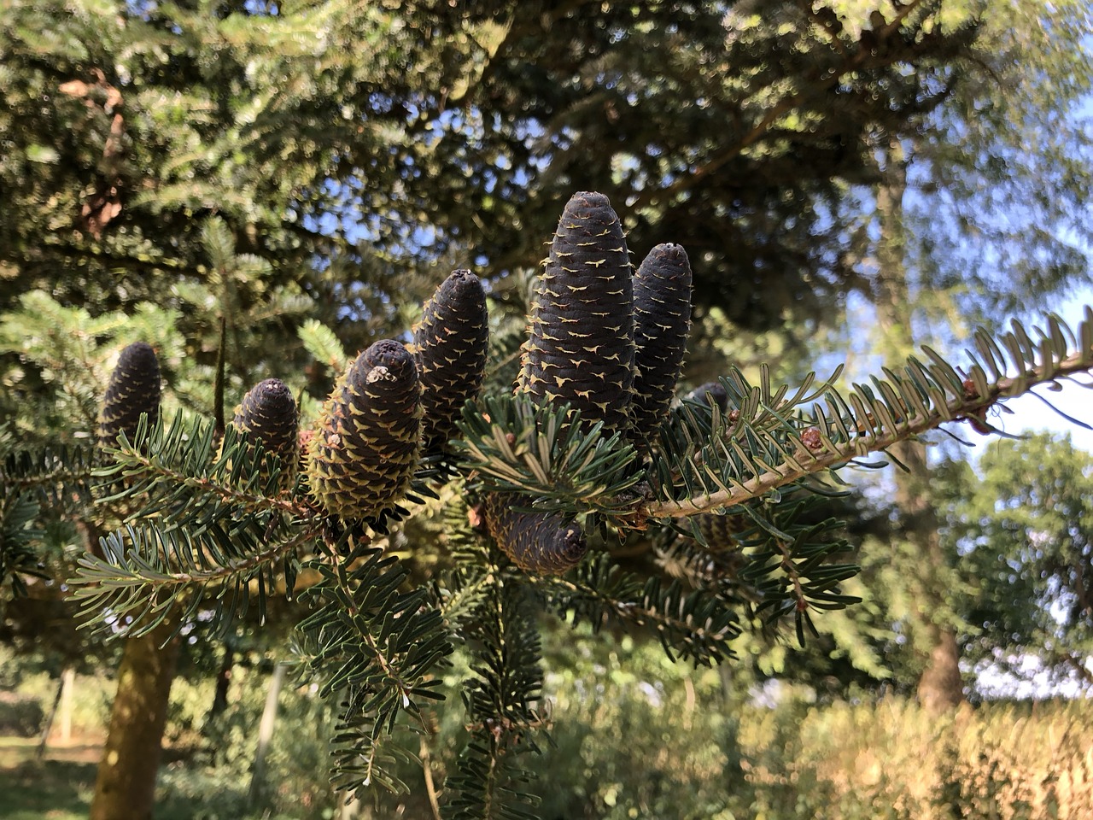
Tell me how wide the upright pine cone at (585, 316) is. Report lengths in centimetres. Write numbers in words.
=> three centimetres
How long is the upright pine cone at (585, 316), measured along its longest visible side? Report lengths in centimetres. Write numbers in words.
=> seven centimetres
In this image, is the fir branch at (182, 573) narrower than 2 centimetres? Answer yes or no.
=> no
